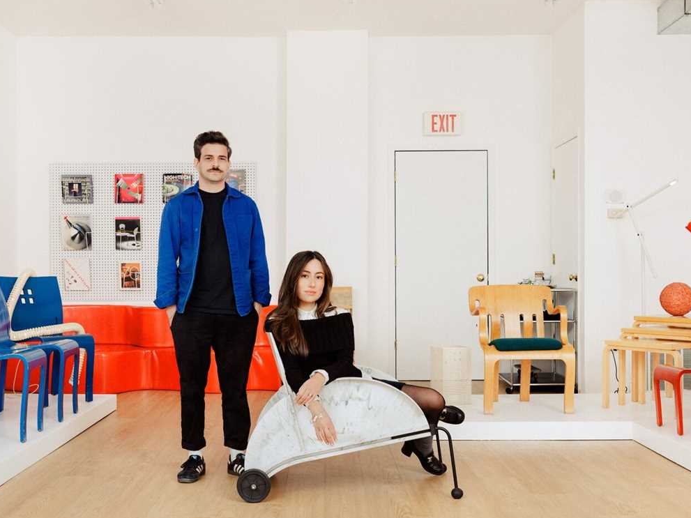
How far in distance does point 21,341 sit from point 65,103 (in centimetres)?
274

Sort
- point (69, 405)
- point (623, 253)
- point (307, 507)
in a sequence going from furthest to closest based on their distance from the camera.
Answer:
point (623, 253)
point (69, 405)
point (307, 507)

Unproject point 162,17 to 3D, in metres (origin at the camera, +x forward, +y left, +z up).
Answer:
(6.03, 1.58, 2.08)

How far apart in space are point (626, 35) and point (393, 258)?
2664 mm

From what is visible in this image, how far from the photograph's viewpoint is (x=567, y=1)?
5805mm

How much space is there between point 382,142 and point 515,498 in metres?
4.13

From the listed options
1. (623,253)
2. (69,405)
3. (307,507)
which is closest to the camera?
(307,507)

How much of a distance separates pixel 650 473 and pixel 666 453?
373mm

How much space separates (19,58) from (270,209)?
2.74 m

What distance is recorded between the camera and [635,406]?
15.5 feet

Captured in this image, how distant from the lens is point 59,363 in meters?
4.06

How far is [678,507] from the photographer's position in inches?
116

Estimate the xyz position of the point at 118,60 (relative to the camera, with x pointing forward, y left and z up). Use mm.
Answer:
(6516, 2120, 1859)

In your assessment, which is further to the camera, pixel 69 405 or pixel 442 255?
pixel 442 255

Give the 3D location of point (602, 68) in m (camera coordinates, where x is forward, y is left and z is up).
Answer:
(5.80, -2.07, 1.54)

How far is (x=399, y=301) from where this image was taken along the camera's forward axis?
6531 mm

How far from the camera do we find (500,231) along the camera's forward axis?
6574mm

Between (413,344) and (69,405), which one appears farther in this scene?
(413,344)

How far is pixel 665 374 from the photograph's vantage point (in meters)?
3.97

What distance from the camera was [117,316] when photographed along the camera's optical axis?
631 centimetres

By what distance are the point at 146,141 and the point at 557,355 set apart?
13.7 feet

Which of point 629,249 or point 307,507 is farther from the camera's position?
point 629,249

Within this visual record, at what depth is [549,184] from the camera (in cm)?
659
